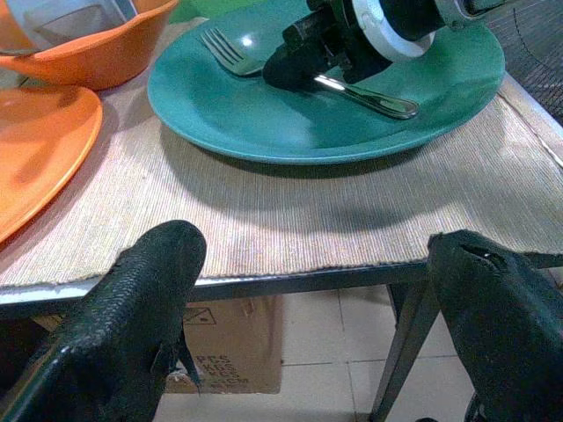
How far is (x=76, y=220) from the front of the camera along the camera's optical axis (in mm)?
190

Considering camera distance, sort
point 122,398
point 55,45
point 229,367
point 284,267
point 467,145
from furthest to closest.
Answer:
point 229,367
point 55,45
point 467,145
point 284,267
point 122,398

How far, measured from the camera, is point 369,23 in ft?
0.53

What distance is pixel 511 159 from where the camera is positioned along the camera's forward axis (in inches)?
7.40

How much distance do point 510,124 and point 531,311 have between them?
0.598 feet

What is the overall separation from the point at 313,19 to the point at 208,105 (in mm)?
84

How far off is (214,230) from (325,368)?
2.227ft

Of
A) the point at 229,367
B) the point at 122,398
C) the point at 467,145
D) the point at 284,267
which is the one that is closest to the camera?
the point at 122,398

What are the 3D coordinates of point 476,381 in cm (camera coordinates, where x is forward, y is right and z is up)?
(7.5, 4.0, -3.6)

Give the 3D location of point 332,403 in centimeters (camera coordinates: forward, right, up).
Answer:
(72.3, 9.7, -39.1)

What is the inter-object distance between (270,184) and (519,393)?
0.15m

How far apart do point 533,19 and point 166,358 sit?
0.59 m

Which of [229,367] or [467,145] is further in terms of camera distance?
[229,367]

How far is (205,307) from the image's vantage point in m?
0.45

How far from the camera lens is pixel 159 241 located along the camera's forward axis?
0.08 meters

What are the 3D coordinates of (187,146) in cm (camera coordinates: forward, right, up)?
(21.9, -5.9, 4.0)

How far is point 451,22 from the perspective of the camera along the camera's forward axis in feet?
0.50

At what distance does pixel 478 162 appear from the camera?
0.19 meters

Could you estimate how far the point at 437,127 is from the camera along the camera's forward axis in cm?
16.5

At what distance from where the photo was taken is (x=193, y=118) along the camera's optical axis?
21.0 cm

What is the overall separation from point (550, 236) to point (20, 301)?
0.24 meters

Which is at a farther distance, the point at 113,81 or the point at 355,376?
the point at 355,376

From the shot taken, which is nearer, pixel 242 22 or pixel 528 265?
pixel 528 265
